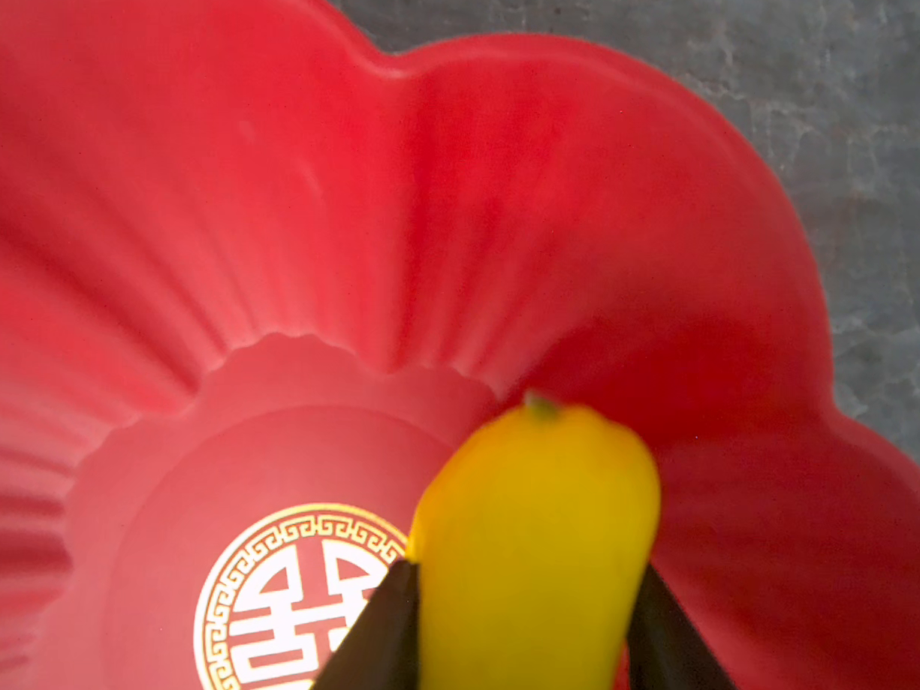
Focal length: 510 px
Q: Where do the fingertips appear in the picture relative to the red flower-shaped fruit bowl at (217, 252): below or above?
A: below
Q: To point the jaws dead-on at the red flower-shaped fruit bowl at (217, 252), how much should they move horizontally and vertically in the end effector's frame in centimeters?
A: 6.5 centimetres to the left, 4.7 centimetres up
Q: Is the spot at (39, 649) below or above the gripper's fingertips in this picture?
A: below
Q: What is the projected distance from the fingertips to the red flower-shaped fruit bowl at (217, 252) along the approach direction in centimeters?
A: 3.7 centimetres
